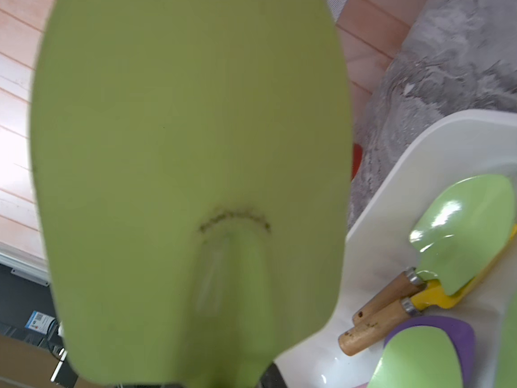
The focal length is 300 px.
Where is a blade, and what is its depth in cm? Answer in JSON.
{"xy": [415, 385], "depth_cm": 24.5}
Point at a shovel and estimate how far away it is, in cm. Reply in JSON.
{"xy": [460, 234], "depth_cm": 24.7}
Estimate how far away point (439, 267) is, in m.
0.26
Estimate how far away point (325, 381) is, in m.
0.36
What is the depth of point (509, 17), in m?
0.31
